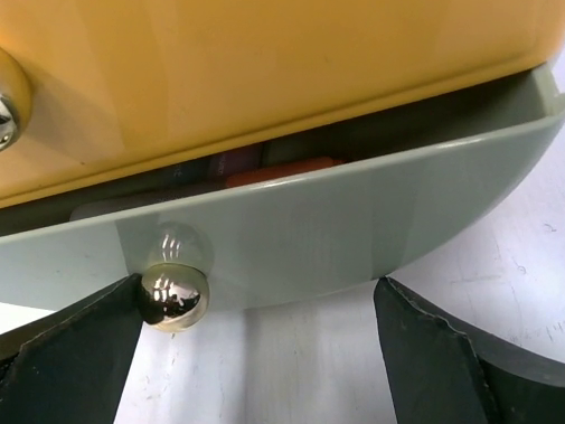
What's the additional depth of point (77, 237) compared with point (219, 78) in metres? 0.022m.
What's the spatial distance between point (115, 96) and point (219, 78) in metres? 0.023m.
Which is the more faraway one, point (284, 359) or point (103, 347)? Point (284, 359).
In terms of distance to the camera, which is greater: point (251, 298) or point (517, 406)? Point (251, 298).
